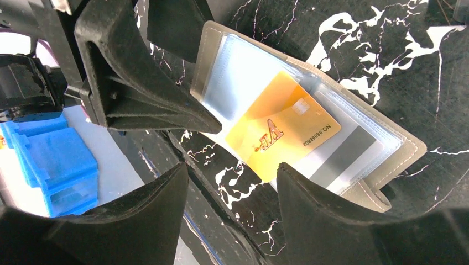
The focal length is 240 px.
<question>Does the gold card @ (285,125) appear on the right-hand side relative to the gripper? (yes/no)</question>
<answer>Yes</answer>
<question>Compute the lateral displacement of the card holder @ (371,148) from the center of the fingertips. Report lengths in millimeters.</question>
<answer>right 80</answer>
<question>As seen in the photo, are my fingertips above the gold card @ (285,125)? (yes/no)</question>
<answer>No</answer>
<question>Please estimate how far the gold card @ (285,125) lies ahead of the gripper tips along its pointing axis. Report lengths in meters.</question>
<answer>0.033</answer>
